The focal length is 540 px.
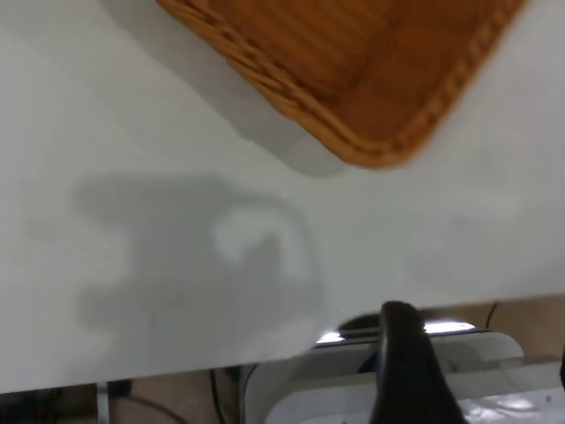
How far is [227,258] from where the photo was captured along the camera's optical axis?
36.7cm

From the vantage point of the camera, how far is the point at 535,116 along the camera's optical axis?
0.410 metres

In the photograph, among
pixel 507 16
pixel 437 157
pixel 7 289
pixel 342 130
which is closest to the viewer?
pixel 342 130

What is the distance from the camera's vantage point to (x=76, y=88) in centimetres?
34.5

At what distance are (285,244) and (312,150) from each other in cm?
6.8

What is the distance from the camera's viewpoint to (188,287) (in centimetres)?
36.3

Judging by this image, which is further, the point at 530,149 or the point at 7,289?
the point at 530,149

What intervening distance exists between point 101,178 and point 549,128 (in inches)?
12.85

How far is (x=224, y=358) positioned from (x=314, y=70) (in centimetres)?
20.6

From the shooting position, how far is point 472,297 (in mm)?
406

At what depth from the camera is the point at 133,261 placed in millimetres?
355

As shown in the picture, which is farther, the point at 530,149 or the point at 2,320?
the point at 530,149

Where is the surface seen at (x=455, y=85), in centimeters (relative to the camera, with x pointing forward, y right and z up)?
(30.0, 9.2, 7.4)

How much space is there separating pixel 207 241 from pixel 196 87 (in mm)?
103

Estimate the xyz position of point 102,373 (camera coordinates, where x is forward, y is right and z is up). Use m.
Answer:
(0.353, -0.120, -0.100)

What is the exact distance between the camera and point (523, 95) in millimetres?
408

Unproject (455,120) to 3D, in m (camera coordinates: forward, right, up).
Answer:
(0.397, 0.122, 0.072)

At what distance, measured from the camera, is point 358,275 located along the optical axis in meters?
0.387

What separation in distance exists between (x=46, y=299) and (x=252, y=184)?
150 millimetres

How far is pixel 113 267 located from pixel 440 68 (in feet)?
0.778

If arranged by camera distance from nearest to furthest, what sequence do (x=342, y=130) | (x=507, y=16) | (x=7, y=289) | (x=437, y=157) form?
(x=342, y=130) → (x=507, y=16) → (x=7, y=289) → (x=437, y=157)

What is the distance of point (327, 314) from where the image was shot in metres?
0.383

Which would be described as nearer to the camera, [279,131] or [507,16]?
[507,16]
